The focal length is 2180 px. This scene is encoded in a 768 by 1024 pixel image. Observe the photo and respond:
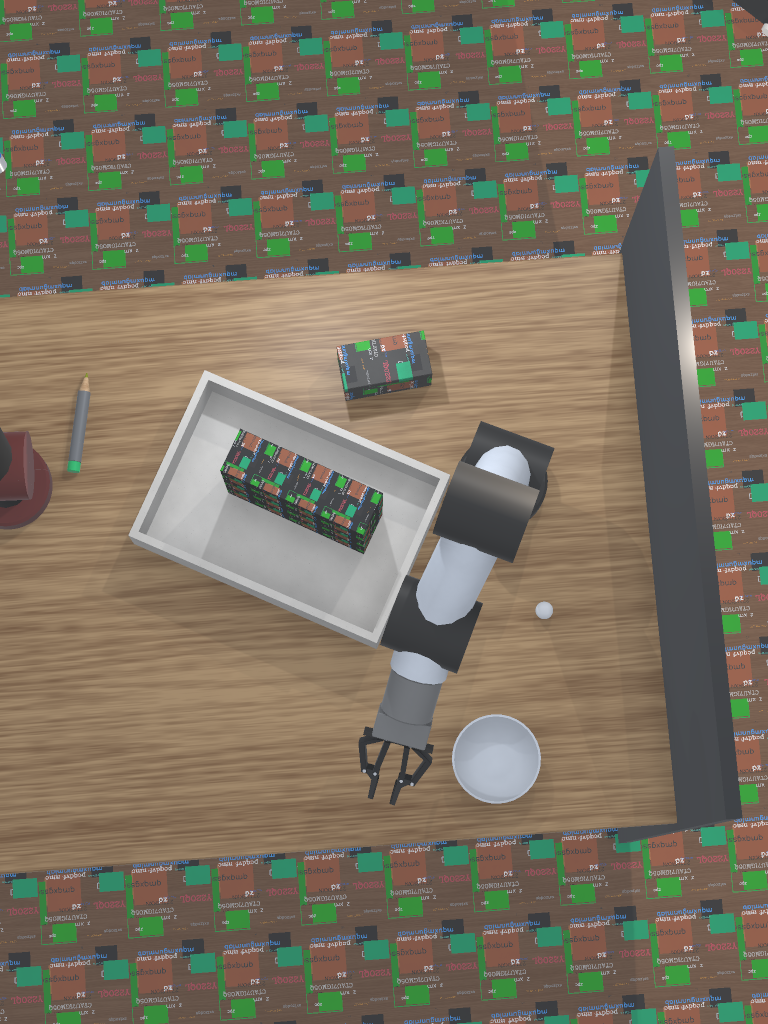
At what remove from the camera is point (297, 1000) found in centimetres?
378.1

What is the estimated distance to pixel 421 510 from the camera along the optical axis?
3.144m

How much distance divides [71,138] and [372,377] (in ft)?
3.967

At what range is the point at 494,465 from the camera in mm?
2870

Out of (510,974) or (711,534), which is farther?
(510,974)

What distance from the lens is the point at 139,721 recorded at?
10.148 ft

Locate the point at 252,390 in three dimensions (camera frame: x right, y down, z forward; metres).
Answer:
(-0.187, -0.172, 3.100)

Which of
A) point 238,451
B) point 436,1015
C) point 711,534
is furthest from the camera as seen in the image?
point 436,1015

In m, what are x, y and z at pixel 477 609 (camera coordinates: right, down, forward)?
(0.123, 0.128, 2.866)

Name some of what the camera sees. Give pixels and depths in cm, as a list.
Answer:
- ball [544, 610]: 309.7 cm
- marker [79, 427]: 314.8 cm

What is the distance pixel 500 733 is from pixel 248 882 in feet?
2.949

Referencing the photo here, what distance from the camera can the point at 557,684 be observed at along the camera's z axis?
3103mm

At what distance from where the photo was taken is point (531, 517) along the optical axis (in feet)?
10.300

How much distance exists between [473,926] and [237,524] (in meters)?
1.035

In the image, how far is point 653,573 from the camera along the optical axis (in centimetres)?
312.8

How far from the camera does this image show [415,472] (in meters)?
3.111

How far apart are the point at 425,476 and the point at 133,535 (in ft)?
1.382

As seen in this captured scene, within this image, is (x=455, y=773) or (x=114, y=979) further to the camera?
(x=114, y=979)
